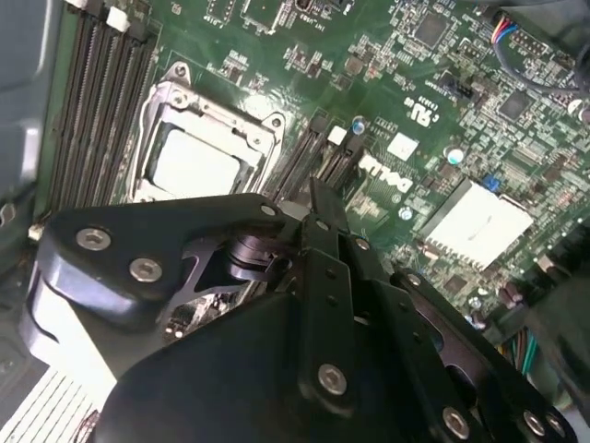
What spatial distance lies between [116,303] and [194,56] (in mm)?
153

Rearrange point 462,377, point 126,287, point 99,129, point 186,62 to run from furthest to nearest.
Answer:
point 99,129
point 186,62
point 462,377
point 126,287

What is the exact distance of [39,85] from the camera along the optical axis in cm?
19.2

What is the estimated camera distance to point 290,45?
0.178 metres

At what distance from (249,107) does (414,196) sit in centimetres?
10.7

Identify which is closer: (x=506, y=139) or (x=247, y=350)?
(x=247, y=350)

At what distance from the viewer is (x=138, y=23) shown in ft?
0.545

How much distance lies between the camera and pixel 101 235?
0.252ft

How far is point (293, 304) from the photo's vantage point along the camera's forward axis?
8.9 centimetres

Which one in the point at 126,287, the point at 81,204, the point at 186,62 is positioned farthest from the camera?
the point at 81,204

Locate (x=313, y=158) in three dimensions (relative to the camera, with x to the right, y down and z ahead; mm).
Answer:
(11, -34, 205)

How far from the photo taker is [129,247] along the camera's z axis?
7.8 centimetres

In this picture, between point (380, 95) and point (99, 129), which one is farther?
point (99, 129)

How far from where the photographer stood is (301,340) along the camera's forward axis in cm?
7.1

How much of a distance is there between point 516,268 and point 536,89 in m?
0.112

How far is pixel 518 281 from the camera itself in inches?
9.35

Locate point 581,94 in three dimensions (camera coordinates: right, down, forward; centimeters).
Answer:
(14.2, -6.1, 17.8)

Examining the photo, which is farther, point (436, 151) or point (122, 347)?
point (436, 151)

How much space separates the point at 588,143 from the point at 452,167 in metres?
0.070

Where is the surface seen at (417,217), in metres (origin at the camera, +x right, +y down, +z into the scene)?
(0.075, -0.001, 0.221)

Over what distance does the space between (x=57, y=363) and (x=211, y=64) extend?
154 mm

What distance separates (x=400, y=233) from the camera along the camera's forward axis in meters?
0.228

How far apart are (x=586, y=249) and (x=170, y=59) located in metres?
0.258
